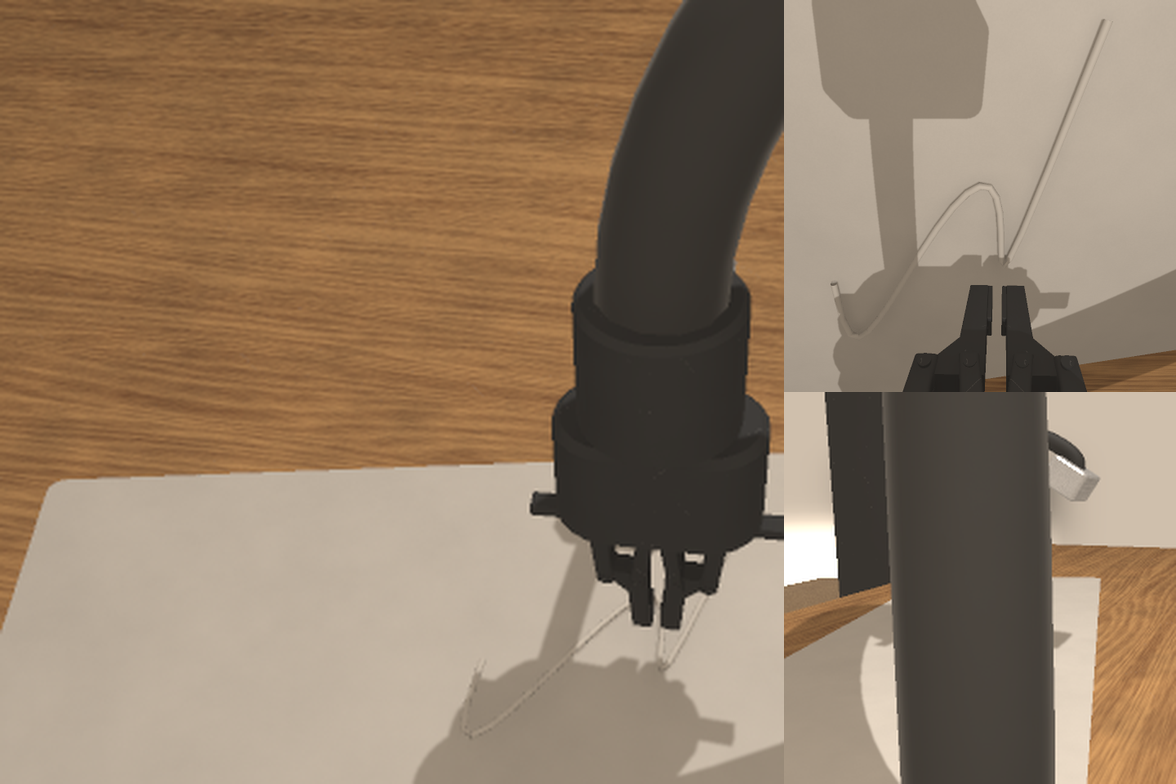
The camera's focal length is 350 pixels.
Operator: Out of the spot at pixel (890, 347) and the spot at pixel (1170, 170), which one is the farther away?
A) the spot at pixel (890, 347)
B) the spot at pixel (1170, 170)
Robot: A)
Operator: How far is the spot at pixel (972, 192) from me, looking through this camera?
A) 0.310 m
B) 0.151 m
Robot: B)
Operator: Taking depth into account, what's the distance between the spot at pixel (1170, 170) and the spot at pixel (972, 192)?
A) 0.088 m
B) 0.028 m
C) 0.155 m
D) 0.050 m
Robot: A)
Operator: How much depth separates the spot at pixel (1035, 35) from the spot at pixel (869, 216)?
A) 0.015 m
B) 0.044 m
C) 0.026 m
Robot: B)
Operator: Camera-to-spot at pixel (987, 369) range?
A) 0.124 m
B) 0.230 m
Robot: B)
